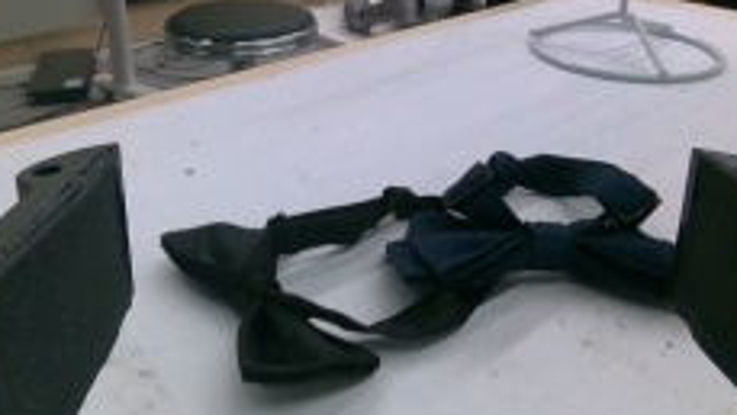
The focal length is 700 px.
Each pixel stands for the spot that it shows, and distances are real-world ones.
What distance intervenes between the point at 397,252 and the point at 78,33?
2.536 metres

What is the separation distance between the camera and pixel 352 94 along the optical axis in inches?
17.49

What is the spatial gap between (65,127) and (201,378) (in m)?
0.243

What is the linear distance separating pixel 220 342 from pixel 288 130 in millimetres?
179

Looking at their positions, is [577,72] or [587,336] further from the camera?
[577,72]

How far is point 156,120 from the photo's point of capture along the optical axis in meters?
0.406

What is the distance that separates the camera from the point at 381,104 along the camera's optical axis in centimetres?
43.4

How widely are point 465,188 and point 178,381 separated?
0.131m

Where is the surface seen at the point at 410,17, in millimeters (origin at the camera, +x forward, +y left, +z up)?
(2531, -151, 698)

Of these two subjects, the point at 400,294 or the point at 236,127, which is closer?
the point at 400,294

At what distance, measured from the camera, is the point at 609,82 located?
18.66 inches

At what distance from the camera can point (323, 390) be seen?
22.5 centimetres

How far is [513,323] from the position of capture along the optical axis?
0.255 m

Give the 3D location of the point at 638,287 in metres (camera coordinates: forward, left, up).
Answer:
(0.268, -0.100, -0.029)

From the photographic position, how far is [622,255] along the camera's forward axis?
0.264m

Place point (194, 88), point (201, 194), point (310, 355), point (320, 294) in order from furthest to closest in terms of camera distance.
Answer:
1. point (194, 88)
2. point (201, 194)
3. point (320, 294)
4. point (310, 355)

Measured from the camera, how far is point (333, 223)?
0.282 m
